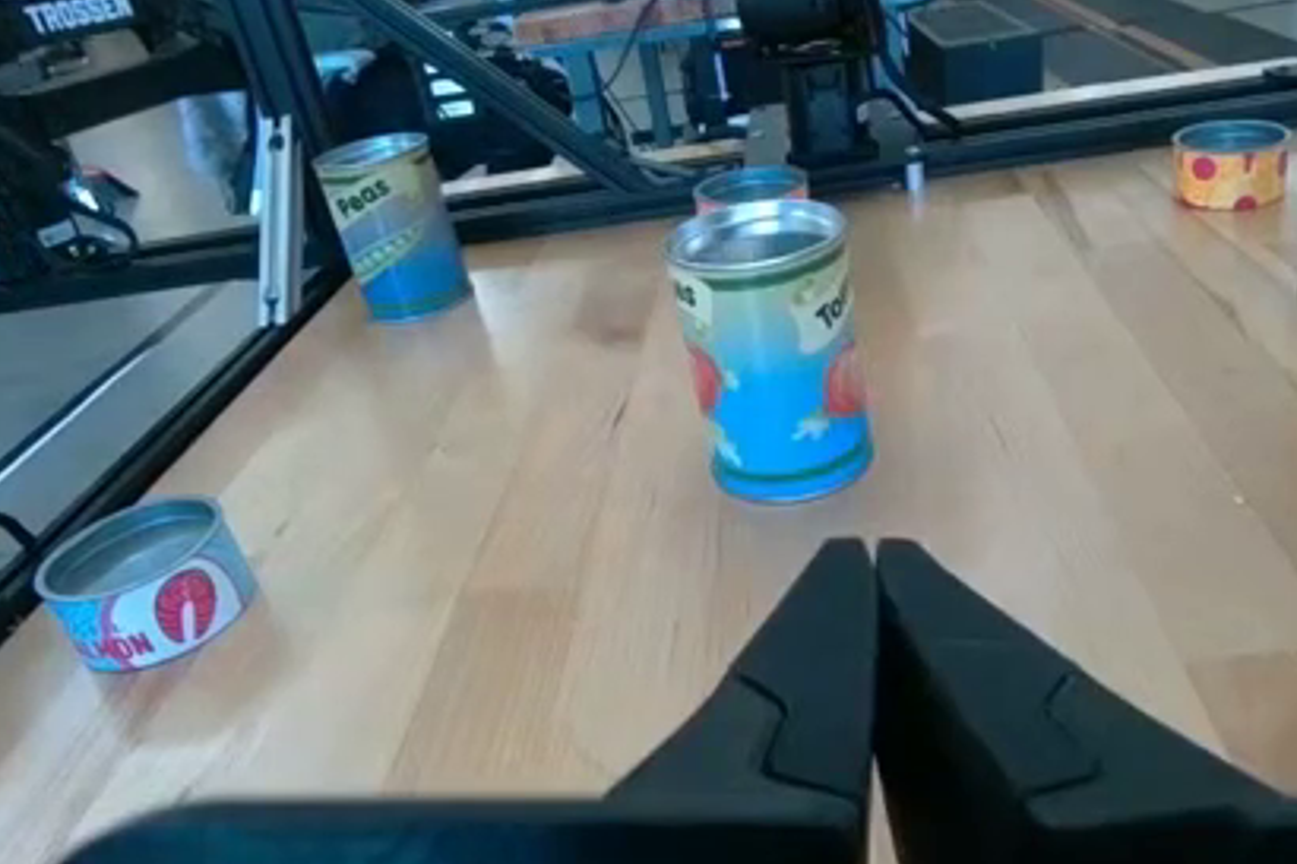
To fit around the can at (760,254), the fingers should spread 6 centimetres.
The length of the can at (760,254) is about 12 centimetres.
